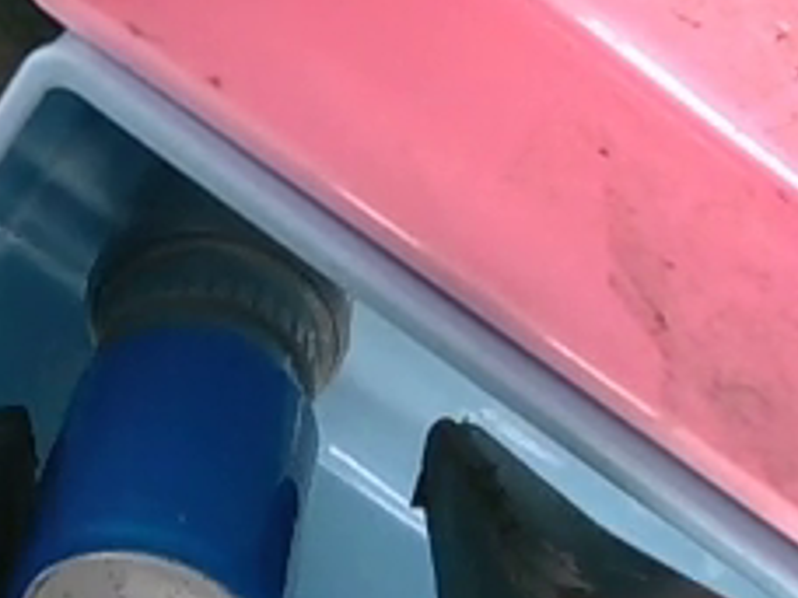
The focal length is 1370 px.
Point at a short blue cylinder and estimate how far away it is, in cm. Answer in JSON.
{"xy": [166, 515], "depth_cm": 11.6}
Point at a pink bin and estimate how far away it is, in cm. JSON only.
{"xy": [775, 1], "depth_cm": 15.2}
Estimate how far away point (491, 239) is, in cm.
10.8
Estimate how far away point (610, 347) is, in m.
0.107
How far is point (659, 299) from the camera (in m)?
0.118
